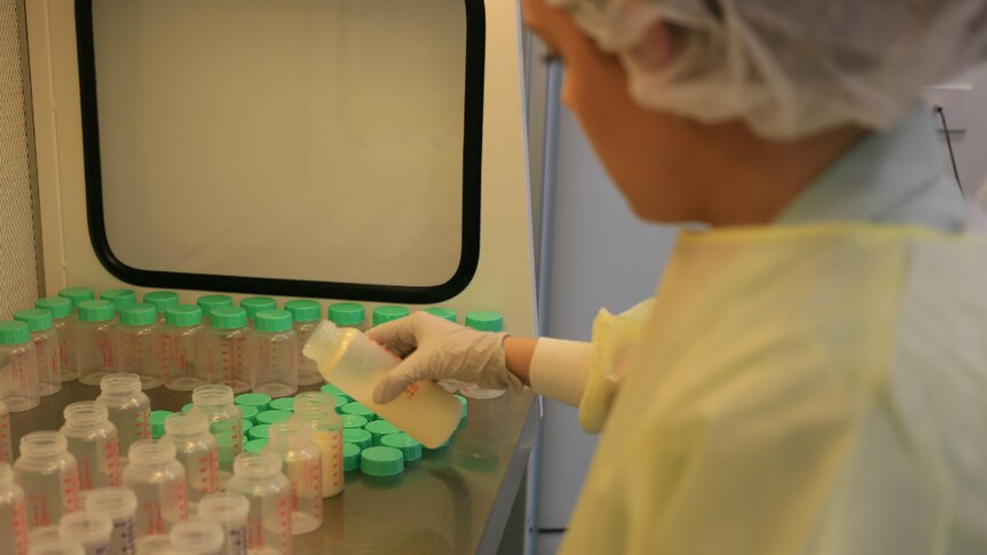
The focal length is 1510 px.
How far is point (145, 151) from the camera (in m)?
1.628
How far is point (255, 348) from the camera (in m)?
1.536
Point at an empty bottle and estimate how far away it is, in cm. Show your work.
Location: (299, 472)
Opposite edges: (289, 420), (312, 530)
Apparent size = sqrt((312 - 289)**2 + (530 - 420)**2) = 112 px
Actual size ~ 9.2 cm
Depth = focal length * actual size / apparent size = 1510 * 9.2 / 112 = 124.0 cm
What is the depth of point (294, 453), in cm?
125.0
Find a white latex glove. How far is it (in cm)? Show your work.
Location: (440, 355)
Opposite edges: (366, 335), (505, 362)
Apparent size = sqrt((505 - 366)**2 + (362 - 335)**2) = 142 px
Actual size ~ 12.7 cm
Depth = focal length * actual size / apparent size = 1510 * 12.7 / 142 = 135.0 cm
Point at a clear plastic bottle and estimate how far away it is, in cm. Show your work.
Location: (365, 374)
Opposite edges: (312, 335), (452, 431)
Apparent size = sqrt((452 - 312)**2 + (431 - 335)**2) = 170 px
Actual size ~ 15.3 cm
Depth = focal length * actual size / apparent size = 1510 * 15.3 / 170 = 135.9 cm
